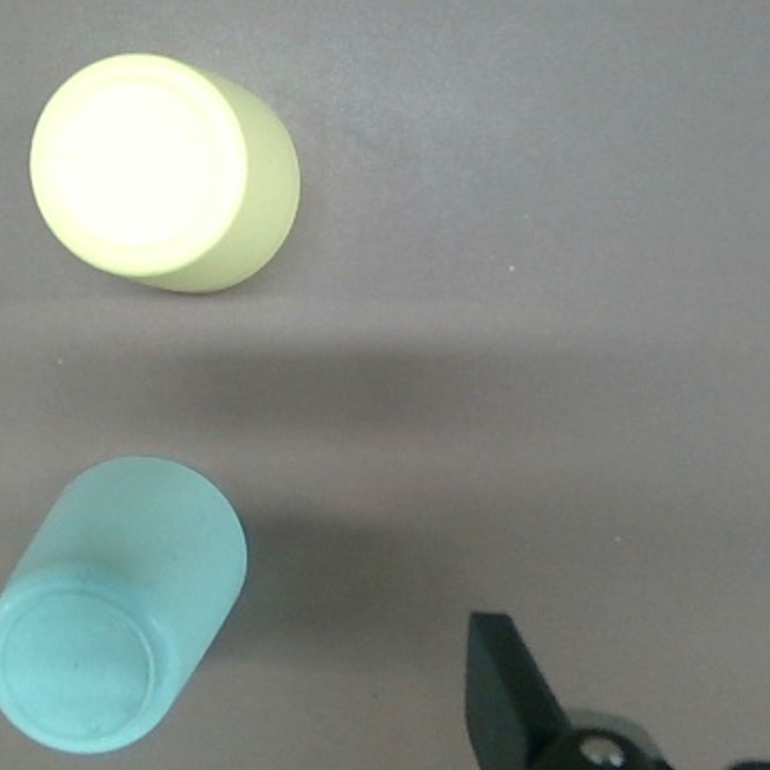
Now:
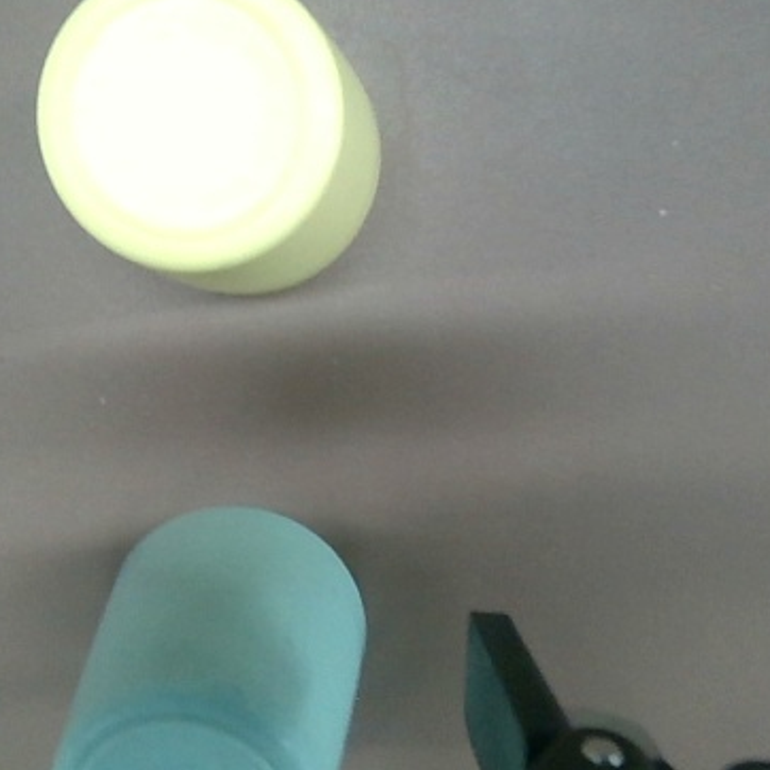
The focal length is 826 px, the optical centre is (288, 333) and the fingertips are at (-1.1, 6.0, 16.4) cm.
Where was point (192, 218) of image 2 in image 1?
[133, 239]
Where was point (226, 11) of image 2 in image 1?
[170, 99]
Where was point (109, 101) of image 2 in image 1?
[82, 150]
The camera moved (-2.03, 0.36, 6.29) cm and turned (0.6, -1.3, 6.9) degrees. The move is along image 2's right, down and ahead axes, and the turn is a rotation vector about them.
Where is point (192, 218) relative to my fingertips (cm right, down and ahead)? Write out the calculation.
In image 1: (133, 239)
Lens distortion: small
Corrected for the turn = (133, 239) rotated by (-0.6, 1.3, -6.9) degrees = (143, 266)
Disparity in x = 143 - 192 = -49 px
Pixels from centre = 143 - 288 = -145 px
Depth = (focal length * move right - pixels from centre * move ahead) / disparity = (826 * (-2.03) - (-145) * 6.29) / (-49) = (-1676.78 - (-912.05)) / (-49) = -764.73 / (-49) = 15.6 cm
Right of the camera = (x - centre x) * depth / focal length = (192 - 288) * 15.6 / 826 = -1.8 cm
Down from the camera = (y - centre y) * depth / focal length = (218 - 333) * 15.6 / 826 = -2.2 cm
From the fingertips = (right, down, depth) - fingertips = (-1.8, -2.2, 15.6) - (-1.1, 6.0, 16.4) = (-0.7, -8.2, -0.8) cm
Would closing now pinch that exact spot? no
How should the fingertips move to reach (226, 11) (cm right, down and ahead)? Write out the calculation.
In image 1: (170, 99)
Lens distortion: small
Corrected for the turn = (170, 99) rotated by (-0.6, 1.3, -6.9) degrees = (163, 124)
Disparity in y = 124 - 11 = 113 px
Pixels from centre = 124 - 333 = -209 px
Depth = (focal length * move down - pixels from centre * move ahead) / disparity = (826 * 0.36 - (-209) * 6.29) / 113 = (297.36 - (-1314.61)) / 113 = 1611.97 / 113 = 14.3 cm
Right of the camera = (x - centre x) * depth / focal length = (226 - 288) * 14.3 / 826 = -1.1 cm
Down from the camera = (y - centre y) * depth / focal length = (11 - 333) * 14.3 / 826 = -5.6 cm
From the fingertips = (right, down, depth) - fingertips = (-1.1, -5.6, 14.3) - (-1.1, 6.0, 16.4) = (0.0, -11.6, -2.1) cm
Would closing now pinch that exact spot? no
